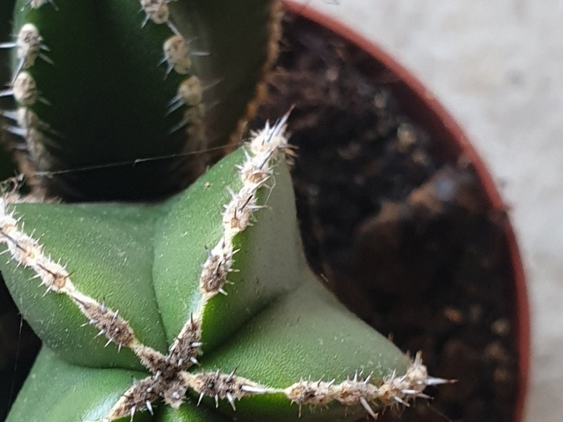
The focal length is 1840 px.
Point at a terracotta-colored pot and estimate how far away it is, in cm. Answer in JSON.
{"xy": [445, 145], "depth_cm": 28.7}
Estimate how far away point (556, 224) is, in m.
0.329
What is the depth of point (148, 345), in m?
0.198
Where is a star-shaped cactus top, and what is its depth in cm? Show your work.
Pixel: (181, 353)
Endpoints: (39, 358), (416, 362)
Size in pixels = √((416 - 39)² + (362 - 358)²) = 377 px
Actual size ≈ 4.1 cm
Depth = focal length × actual size / size in pixels = 1840 × 4.1 / 377 = 20.0 cm
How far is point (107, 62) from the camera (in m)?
0.226
